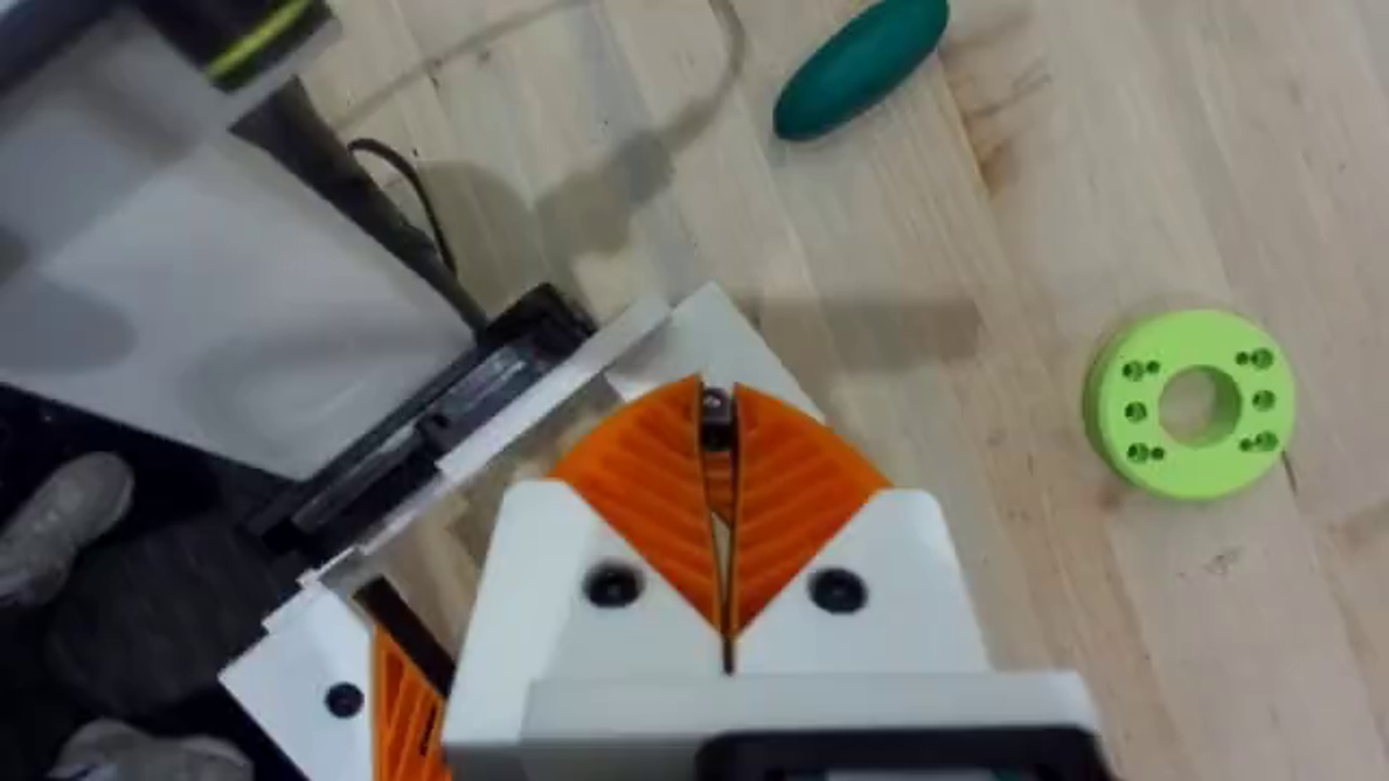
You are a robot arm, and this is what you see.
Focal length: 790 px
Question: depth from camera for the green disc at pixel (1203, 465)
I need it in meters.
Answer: About 0.369 m from the camera.

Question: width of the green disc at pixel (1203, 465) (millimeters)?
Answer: I'd say 93 mm.

